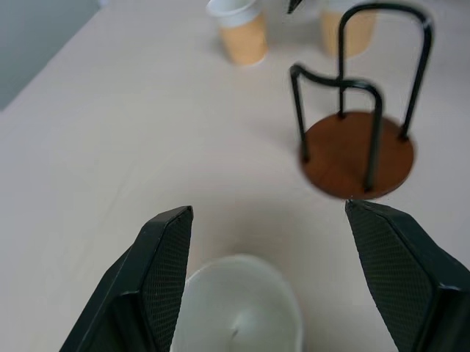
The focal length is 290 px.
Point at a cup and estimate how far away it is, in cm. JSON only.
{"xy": [239, 17], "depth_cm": 34.6}
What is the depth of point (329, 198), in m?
0.26
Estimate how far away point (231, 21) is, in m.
0.35
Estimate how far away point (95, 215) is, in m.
0.33
